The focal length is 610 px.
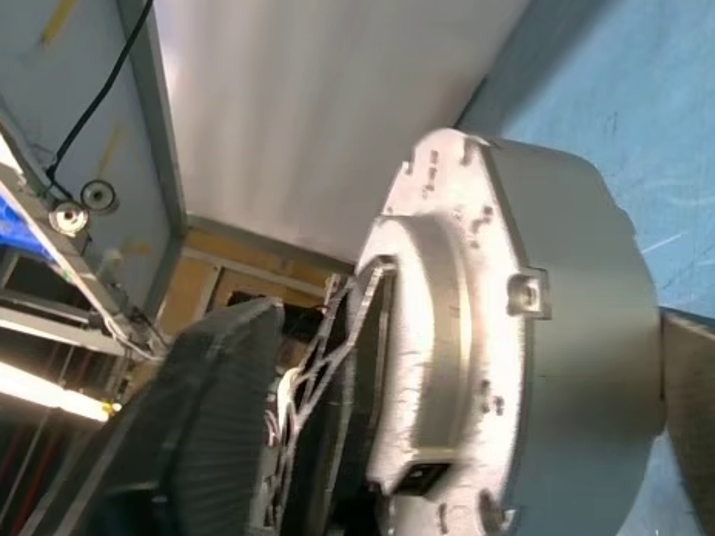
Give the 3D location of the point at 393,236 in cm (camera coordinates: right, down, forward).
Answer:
(0.7, -0.6, 11.3)

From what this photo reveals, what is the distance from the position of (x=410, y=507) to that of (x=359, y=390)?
0.022m

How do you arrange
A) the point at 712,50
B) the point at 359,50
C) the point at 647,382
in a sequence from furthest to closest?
the point at 359,50, the point at 712,50, the point at 647,382

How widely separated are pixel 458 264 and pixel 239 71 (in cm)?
86.9

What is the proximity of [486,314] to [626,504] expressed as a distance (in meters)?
0.036

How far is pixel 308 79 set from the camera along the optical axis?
2.926 ft

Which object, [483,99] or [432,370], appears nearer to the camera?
[432,370]

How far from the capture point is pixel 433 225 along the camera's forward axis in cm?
10.8

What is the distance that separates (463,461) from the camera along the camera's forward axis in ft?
0.310

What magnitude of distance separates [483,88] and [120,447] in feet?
2.362

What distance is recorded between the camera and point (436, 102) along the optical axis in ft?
2.906

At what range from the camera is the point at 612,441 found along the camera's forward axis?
0.087m

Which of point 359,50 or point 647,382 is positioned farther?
point 359,50

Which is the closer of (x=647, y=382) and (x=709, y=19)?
(x=647, y=382)

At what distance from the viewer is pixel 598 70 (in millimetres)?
412

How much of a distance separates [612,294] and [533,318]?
1.6 centimetres

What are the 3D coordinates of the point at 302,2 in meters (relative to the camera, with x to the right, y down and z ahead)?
(-0.068, -0.334, 0.762)

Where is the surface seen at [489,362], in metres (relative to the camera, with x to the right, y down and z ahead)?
(0.020, 0.014, 0.090)

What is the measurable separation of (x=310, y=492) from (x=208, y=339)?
0.057 meters

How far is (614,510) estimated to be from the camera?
91 mm

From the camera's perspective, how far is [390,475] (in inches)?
4.11

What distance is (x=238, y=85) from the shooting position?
0.929 metres

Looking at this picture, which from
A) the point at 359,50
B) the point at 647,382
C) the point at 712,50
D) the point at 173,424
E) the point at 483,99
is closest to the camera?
the point at 173,424
